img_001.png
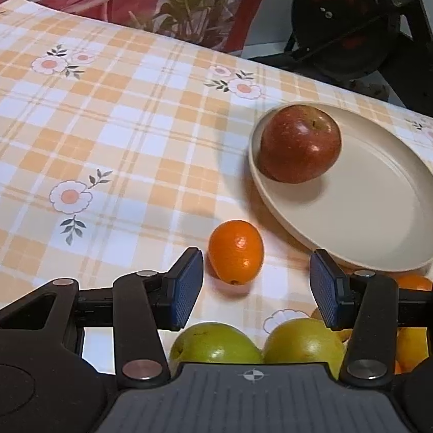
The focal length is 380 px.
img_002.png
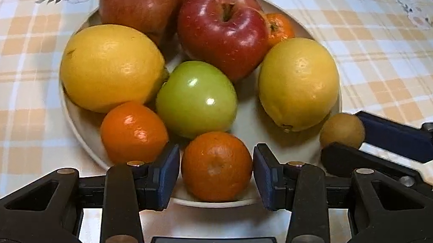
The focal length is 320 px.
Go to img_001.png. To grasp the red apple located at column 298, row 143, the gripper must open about seven centimetres.
